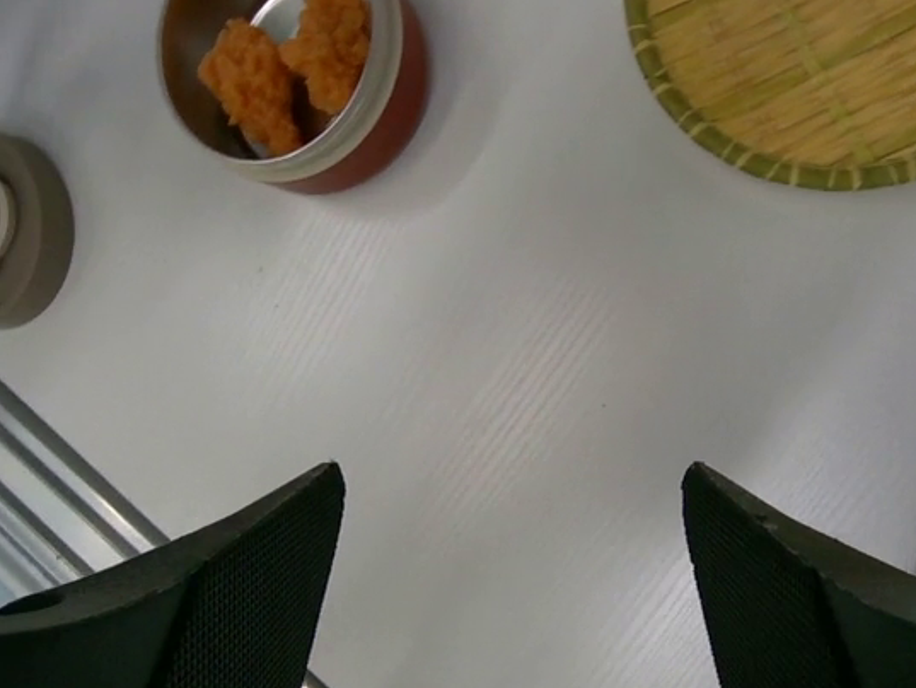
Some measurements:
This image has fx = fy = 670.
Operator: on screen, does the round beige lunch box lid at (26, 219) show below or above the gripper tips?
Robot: above
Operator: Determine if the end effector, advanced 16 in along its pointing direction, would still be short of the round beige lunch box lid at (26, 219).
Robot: no
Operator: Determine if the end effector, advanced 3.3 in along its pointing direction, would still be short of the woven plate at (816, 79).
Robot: yes
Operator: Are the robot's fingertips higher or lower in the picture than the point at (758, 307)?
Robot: lower
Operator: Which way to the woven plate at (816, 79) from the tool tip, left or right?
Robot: right
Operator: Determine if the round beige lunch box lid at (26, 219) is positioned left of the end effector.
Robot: yes
